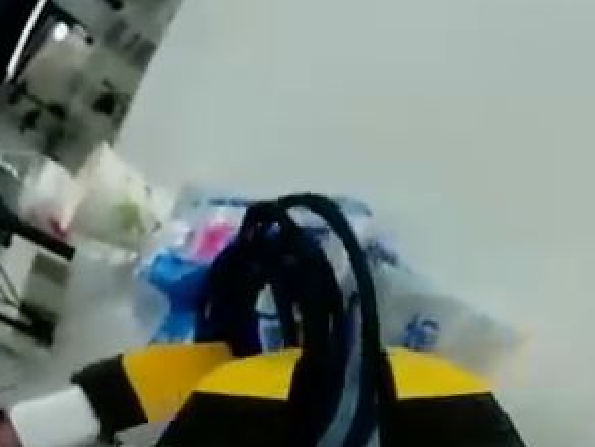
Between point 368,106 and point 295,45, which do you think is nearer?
point 368,106

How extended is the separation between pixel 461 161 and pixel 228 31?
0.405 m

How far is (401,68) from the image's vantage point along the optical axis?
0.219 metres

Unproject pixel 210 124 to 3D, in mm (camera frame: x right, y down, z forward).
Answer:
(-80, -88, 379)

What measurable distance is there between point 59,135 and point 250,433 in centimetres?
499.1

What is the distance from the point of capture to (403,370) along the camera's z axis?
0.324ft

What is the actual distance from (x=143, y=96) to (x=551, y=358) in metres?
0.690

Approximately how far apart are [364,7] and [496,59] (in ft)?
0.449

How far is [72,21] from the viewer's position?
4.044m

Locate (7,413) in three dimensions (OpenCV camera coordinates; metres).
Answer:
(-0.102, 0.072, 0.116)

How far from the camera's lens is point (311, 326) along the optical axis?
0.118m

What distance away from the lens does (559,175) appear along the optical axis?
0.434 ft

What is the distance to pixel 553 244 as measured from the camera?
12.6 cm

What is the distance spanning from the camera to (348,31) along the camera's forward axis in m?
0.276

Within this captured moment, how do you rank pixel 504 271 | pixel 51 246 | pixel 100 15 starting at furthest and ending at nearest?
1. pixel 100 15
2. pixel 51 246
3. pixel 504 271

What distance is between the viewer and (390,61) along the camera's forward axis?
228mm

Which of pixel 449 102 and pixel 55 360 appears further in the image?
pixel 55 360

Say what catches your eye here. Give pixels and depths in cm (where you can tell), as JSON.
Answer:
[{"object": "packet", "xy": [193, 250], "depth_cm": 23.1}, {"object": "black cable", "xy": [315, 291]}]
